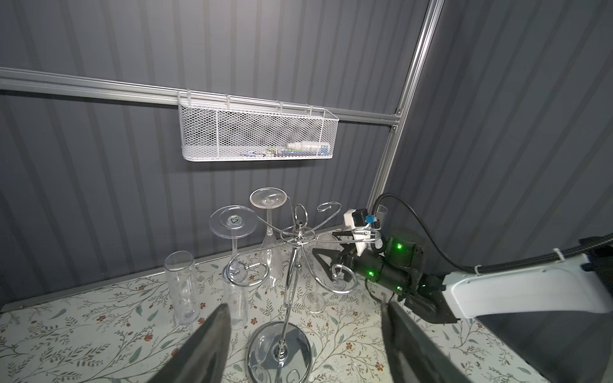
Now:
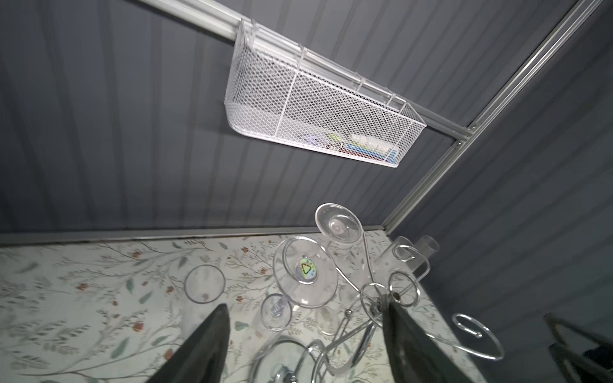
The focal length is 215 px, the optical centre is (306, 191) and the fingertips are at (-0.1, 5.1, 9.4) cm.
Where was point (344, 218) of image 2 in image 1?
[275, 195]
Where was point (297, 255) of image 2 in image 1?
[228, 215]
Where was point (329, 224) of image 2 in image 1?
[263, 201]
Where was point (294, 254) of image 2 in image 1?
[226, 215]
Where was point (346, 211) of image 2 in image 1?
[278, 191]
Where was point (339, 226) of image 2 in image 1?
[271, 200]
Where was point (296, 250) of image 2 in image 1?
[228, 213]
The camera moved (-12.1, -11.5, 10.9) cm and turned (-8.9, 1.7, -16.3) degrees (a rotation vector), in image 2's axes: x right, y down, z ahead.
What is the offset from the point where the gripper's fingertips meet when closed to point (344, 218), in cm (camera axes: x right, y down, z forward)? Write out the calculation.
Match in image 1: (275, 195)
Lens distortion: small
Corrected for the turn = (275, 195) rotated by (8.9, -1.7, 16.3) degrees = (273, 152)
Disparity in x = 273 − 344 = -71 px
Pixels from centre = 273 − 306 = -33 px
Depth = (focal length × move right − pixels from centre × move ahead) ÷ disparity = (215 × (-12.1) − (-33) × 10.9) ÷ (-71) = (-2601.5 − (-359.7)) ÷ (-71) = -2241.8 ÷ (-71) = 31.6 cm
Right of the camera ≈ 5.5 cm
Down from the camera ≈ 3.6 cm
From the fingertips = (right, down, depth) − fingertips = (5.5, 3.6, 31.6) − (-0.1, 5.1, 9.4) = (5.6, -1.5, 22.2) cm
Between the fingers? no
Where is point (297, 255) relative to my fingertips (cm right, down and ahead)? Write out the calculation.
Match in image 1: (228, 215)
Lens distortion: small
Corrected for the turn = (228, 215) rotated by (8.9, -1.7, 16.3) degrees = (222, 158)
Disparity in y = 158 − 255 = -97 px
Pixels from centre = 158 − 191 = -33 px
Depth = (focal length × move down − pixels from centre × move ahead) ÷ disparity = (215 × (-11.5) − (-33) × 10.9) ÷ (-97) = (-2472.5 − (-359.7)) ÷ (-97) = -2112.8 ÷ (-97) = 21.8 cm
Right of the camera ≈ -0.9 cm
Down from the camera ≈ 6.0 cm
From the fingertips = (right, down, depth) − fingertips = (-0.9, 6.0, 21.8) − (-0.1, 5.1, 9.4) = (-0.8, 0.9, 12.4) cm
Between the fingers? no
